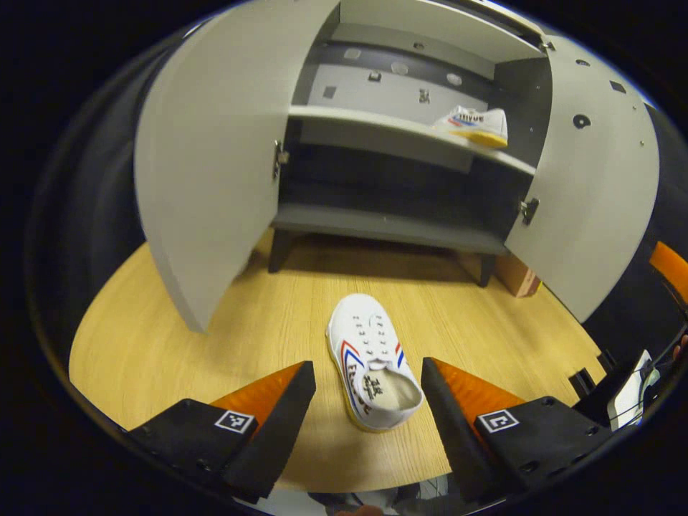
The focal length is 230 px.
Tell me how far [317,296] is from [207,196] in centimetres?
29.6

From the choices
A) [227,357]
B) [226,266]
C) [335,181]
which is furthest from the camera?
[335,181]

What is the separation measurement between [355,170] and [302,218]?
0.921ft

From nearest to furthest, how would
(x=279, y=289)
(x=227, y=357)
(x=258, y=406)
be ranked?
(x=258, y=406) < (x=227, y=357) < (x=279, y=289)

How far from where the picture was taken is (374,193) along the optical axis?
0.557 m

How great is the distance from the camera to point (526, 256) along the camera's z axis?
0.329 m

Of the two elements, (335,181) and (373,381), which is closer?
(373,381)

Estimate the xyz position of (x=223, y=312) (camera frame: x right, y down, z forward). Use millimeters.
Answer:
(-205, 103, 340)

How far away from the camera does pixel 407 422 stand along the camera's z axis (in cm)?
20.5

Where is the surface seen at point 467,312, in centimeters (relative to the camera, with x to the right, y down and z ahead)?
(24.2, 12.4, 39.4)

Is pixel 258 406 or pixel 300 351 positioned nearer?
pixel 258 406

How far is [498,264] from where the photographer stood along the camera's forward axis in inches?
19.67

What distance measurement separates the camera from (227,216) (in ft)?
0.630

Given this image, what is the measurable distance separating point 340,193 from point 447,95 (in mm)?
430

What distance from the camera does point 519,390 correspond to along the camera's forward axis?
22.5 centimetres

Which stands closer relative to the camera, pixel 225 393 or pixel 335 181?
pixel 225 393

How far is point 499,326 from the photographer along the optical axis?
1.177 ft

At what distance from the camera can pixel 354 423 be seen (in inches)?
8.16

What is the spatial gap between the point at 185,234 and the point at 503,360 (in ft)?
1.528

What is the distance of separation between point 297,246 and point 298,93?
0.392 metres

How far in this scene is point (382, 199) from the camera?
0.527 meters

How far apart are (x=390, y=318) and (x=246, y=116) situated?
37.9 cm

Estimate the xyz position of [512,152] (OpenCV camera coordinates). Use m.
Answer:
(0.373, -0.281, 0.364)
